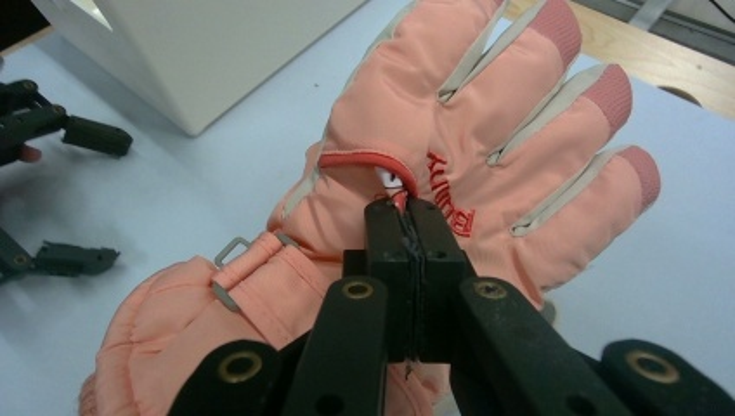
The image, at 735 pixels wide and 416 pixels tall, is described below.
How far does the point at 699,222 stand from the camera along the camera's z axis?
0.25 meters

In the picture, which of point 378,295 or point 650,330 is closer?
point 378,295

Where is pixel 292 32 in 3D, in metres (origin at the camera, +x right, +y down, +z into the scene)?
(-0.061, -0.147, 0.312)

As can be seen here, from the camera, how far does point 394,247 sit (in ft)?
0.28

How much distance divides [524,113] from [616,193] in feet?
0.13

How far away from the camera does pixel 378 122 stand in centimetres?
11.7

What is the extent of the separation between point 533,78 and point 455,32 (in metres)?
0.03

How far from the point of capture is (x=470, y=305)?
6.7 cm

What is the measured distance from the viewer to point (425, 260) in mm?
79

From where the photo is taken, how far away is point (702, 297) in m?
0.23

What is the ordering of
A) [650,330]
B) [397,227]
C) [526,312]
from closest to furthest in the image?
[526,312] < [397,227] < [650,330]

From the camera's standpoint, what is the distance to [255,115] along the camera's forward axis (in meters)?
0.31

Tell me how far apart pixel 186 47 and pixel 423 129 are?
0.20 meters

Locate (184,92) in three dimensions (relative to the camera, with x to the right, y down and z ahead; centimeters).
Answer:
(-12.8, -8.2, 26.5)

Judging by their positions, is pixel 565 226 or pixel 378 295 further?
pixel 565 226

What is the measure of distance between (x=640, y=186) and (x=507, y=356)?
11.1 centimetres

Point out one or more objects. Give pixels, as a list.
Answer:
- metal strap buckle (226, 299)

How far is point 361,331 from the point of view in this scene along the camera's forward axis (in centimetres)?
6.0
